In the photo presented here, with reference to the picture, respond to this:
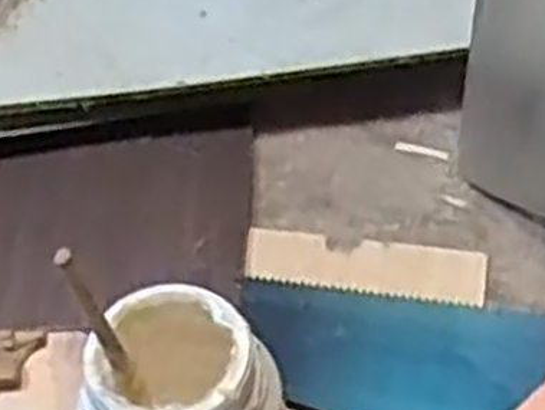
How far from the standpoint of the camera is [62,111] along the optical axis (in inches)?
24.84

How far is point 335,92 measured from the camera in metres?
0.641

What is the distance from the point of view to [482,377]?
533mm

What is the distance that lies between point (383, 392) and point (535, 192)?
13.3cm

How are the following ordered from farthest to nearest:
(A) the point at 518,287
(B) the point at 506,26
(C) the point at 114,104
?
1. (C) the point at 114,104
2. (A) the point at 518,287
3. (B) the point at 506,26

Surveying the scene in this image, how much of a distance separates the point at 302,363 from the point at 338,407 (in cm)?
3.0

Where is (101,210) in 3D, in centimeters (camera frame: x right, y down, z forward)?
(-9.5, 0.3, 61.6)

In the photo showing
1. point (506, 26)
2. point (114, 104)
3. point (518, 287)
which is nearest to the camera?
point (506, 26)

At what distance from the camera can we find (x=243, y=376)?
400mm

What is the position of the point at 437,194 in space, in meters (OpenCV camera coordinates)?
(0.091, -0.006, 0.619)

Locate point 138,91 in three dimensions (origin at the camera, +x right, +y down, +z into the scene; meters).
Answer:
(-0.075, -0.064, 0.628)

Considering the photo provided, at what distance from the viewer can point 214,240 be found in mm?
606

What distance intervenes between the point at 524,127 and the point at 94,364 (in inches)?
10.02

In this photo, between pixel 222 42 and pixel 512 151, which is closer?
pixel 512 151

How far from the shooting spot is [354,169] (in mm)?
639

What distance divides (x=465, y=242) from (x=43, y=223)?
0.229 metres

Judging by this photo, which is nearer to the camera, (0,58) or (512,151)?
(512,151)

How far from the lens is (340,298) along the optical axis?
0.570 metres

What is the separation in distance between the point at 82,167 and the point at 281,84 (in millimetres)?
122

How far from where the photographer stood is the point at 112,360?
1.323 feet

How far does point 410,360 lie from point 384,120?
169 mm

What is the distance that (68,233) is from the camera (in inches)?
23.86

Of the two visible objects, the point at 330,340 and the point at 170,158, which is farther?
the point at 170,158
